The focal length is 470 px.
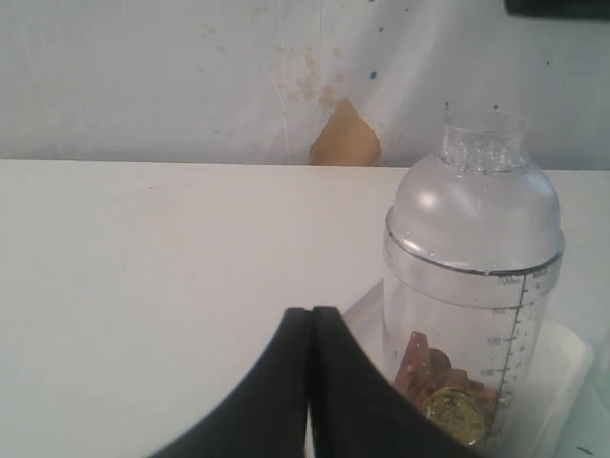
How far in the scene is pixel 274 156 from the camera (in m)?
0.75

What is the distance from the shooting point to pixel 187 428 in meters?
0.32

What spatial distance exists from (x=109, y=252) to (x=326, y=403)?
48.6cm

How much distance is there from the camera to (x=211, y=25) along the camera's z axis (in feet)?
2.10

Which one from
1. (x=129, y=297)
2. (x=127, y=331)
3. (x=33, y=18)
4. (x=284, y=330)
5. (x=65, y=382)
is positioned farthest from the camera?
(x=33, y=18)

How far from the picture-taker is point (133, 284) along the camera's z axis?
1.519ft

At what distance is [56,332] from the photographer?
1.326 feet

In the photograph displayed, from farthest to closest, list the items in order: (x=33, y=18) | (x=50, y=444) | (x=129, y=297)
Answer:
(x=33, y=18), (x=129, y=297), (x=50, y=444)

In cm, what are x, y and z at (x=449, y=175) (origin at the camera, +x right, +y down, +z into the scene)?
(6.5, -1.5, 21.0)

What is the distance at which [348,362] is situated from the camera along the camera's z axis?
0.09 meters

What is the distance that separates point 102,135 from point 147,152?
7.0 cm

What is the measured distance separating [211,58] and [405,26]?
0.27 m

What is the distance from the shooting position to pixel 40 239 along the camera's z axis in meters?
0.54

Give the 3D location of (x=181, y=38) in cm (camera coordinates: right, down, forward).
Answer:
(-16.8, -23.2, 64.9)

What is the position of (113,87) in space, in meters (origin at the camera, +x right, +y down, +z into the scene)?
(-0.277, -0.176, 0.690)

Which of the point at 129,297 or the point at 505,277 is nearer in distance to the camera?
the point at 505,277

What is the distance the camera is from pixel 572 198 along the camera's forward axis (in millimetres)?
632

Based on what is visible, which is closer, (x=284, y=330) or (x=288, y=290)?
(x=284, y=330)

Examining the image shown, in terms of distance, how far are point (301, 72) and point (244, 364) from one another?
0.44m

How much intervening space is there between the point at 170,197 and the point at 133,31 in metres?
0.23

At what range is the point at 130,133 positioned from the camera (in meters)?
0.73

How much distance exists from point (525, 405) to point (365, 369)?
1.015 feet

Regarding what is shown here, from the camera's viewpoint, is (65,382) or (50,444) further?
(65,382)
